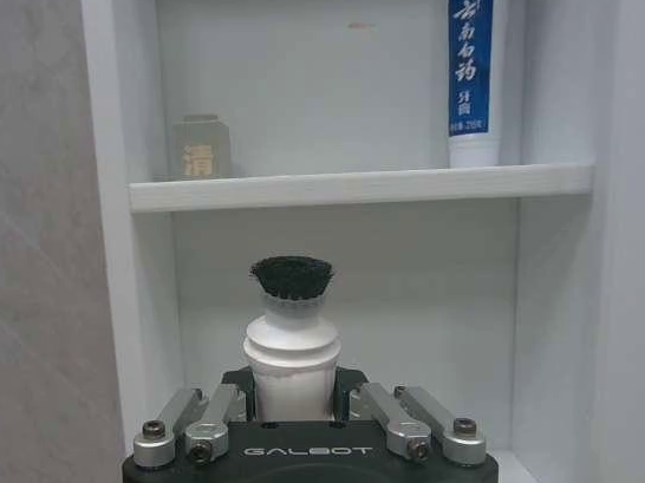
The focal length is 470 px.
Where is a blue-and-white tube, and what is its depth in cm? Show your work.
Position in the image: (477, 7)
Edge pixels: (449, 76), (502, 76)
Apparent span = 502 - 449 = 53 px
Physical span ≈ 3.3 cm
Distance = focal length × physical span / apparent span = 470 × 3.3 / 53 = 29.3 cm
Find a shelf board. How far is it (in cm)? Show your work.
Position in the image: (539, 178)
Edge pixels: (130, 197), (592, 178)
Apparent span = √((592 - 130)² + (197 - 178)²) = 462 px
Physical span ≈ 25.8 cm
Distance = focal length × physical span / apparent span = 470 × 25.8 / 462 = 26.2 cm
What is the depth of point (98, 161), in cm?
26.5
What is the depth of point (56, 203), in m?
0.378
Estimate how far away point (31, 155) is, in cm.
37.3
